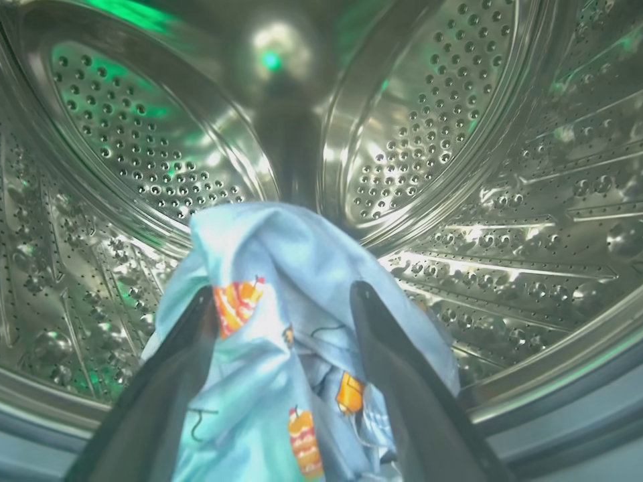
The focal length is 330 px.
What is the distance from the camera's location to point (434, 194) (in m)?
0.418

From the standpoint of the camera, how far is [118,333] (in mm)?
297

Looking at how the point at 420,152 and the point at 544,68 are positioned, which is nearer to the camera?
the point at 544,68

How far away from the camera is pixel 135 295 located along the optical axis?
33.4 cm

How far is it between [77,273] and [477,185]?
1.417 feet

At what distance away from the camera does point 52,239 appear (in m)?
0.287

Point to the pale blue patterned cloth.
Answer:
[268, 375]

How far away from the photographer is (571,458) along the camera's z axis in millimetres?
148

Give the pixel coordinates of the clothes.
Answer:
[268, 282]

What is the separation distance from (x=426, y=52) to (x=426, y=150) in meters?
0.105

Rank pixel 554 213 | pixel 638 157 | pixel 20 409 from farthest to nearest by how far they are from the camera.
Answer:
pixel 554 213 > pixel 638 157 > pixel 20 409

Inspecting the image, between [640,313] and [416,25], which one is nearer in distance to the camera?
[640,313]

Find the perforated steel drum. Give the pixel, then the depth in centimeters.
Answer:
(536,167), 33.0 centimeters

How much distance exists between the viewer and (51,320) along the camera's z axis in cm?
25.5

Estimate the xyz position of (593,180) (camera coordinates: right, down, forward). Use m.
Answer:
(0.217, -0.049, 0.276)

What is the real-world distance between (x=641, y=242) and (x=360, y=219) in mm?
261

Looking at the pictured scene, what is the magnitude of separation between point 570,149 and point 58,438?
40.7 cm

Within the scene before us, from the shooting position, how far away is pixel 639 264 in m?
0.235

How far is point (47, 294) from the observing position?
0.262 metres

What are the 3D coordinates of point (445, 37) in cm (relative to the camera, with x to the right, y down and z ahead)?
(12.1, -20.0, 32.7)
